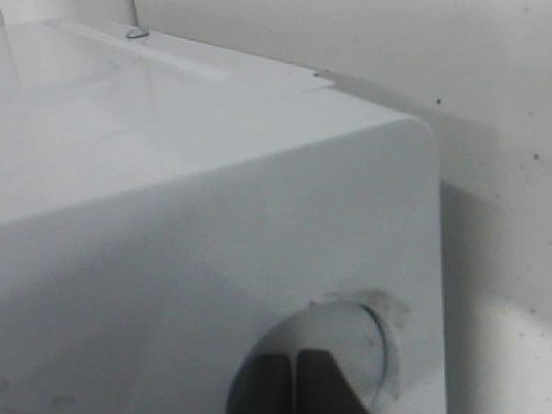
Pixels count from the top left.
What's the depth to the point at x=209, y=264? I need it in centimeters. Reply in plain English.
Maybe 10.3 cm.
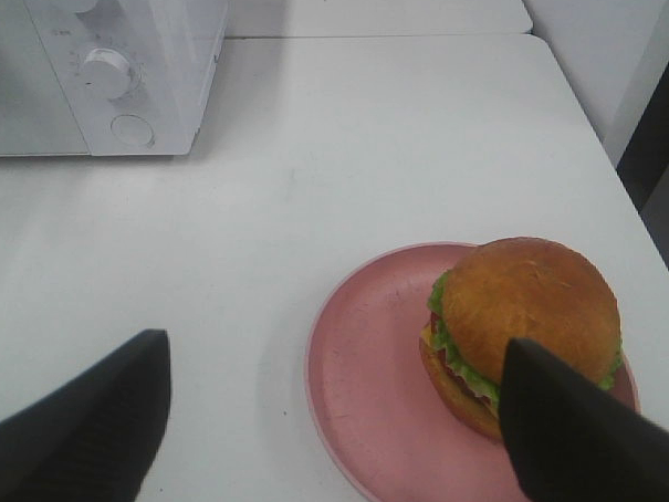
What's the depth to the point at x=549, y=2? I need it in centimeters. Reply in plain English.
Maybe 66.2 cm.
